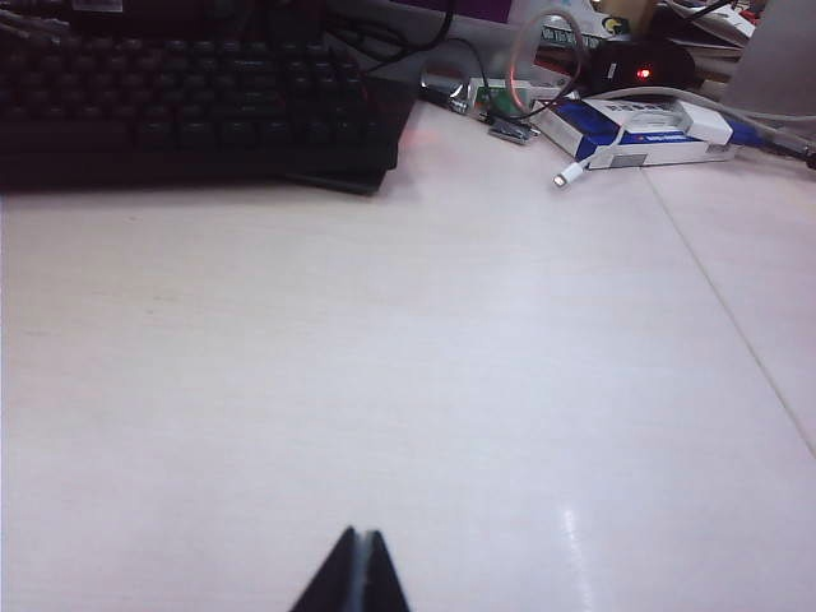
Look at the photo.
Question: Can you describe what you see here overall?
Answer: The view shows a pale desk whose middle is mostly clear. A dark keyboard sits at the back left, and the back right is cluttered with cables, a blue and white box and other small items. The dark tip of what looks like a gripper pokes in at the bottom edge.

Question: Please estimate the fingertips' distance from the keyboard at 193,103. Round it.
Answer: 35 centimeters

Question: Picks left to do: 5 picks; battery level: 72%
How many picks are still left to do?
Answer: 5 picks are left.

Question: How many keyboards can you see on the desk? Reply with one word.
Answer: One

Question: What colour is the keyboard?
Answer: The keyboard is black.

